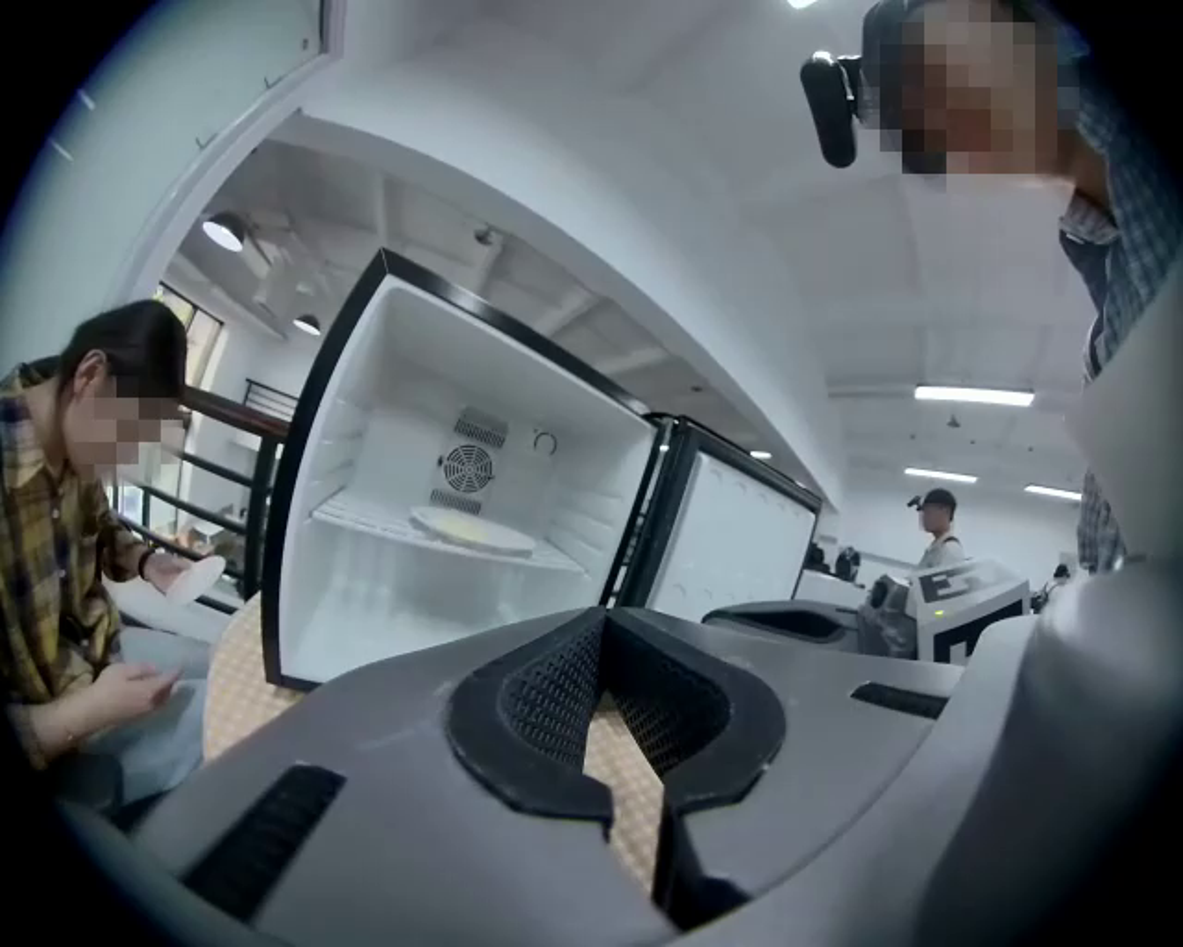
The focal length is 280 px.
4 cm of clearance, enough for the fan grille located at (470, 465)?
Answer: No
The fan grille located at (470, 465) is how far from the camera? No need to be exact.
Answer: Around 18 in
